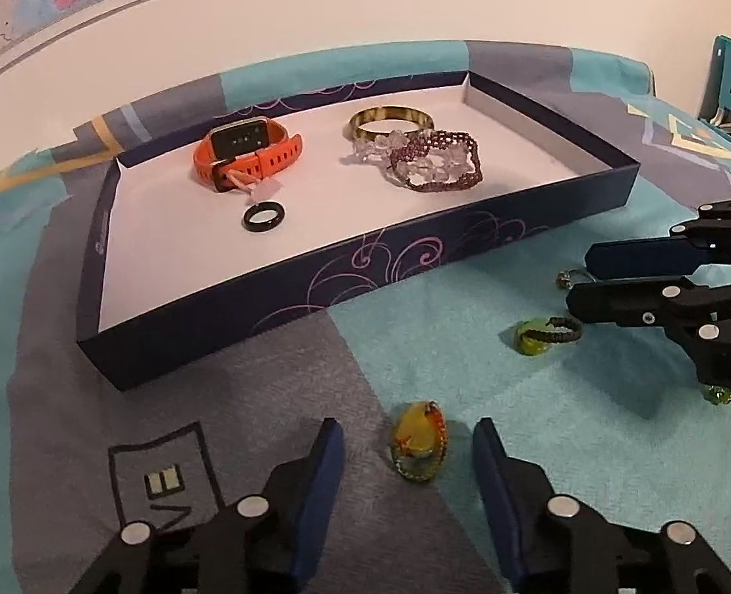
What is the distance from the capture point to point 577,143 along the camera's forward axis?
0.774 ft

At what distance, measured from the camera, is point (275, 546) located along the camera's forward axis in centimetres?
6.6

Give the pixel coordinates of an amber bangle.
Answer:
[391, 121]

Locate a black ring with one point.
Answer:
(265, 215)

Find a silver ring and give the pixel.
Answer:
(566,279)

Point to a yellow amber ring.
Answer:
(420, 441)

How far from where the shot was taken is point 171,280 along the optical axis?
7.22 inches

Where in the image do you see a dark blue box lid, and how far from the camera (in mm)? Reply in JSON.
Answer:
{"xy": [245, 326], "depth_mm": 152}

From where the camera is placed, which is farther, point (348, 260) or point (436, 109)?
point (436, 109)

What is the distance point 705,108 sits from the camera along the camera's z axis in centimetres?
59.7

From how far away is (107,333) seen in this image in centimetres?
12.3

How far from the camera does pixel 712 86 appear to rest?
55.7 centimetres

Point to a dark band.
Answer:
(545, 335)

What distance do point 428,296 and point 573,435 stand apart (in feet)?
0.27

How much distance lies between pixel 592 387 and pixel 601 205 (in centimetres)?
12.5

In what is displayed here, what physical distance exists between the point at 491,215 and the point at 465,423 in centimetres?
9.2

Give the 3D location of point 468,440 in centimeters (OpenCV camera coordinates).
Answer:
(3.3, 4.7, 12.4)

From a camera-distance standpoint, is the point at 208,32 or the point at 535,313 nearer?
the point at 535,313

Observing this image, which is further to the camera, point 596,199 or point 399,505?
point 596,199

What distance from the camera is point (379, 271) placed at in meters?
0.17

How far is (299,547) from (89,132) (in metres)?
0.37

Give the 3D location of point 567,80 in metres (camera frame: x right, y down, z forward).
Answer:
(0.256, -0.295, 0.433)

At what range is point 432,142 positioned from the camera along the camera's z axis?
9.55 inches
